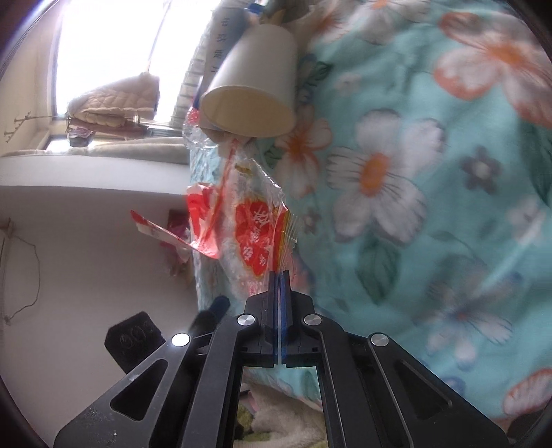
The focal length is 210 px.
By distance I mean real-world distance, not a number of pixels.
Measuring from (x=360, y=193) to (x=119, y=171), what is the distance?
5.059ft

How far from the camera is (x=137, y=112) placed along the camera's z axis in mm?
1366

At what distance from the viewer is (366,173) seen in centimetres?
8.1

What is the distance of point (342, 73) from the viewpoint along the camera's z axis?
0.09 metres

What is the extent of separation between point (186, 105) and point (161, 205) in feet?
5.03

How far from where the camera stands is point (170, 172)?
1.31 m

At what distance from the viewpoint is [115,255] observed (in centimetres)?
120.6

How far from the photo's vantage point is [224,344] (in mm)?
65

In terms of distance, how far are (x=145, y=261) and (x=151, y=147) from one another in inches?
33.61

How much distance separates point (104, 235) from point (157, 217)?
44.4 centimetres

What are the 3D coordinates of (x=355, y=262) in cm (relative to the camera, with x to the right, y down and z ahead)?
(3.2, 1.5, 8.6)

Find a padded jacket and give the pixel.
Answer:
(117, 100)

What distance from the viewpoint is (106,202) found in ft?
3.31

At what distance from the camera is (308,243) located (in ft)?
0.37

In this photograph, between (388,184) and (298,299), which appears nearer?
(388,184)

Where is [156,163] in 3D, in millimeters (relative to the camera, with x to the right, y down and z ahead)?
(-897, -459, 1289)

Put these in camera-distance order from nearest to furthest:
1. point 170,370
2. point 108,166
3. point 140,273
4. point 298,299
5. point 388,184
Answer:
point 170,370
point 388,184
point 298,299
point 108,166
point 140,273

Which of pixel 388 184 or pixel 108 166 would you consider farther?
pixel 108 166
